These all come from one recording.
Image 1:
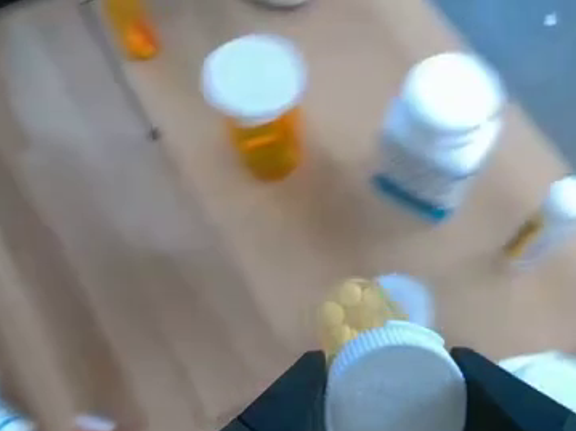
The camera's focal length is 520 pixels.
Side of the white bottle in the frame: right.
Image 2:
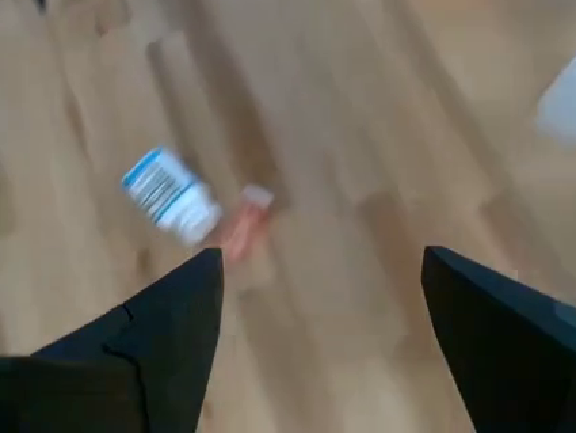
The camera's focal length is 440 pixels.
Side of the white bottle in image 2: left.
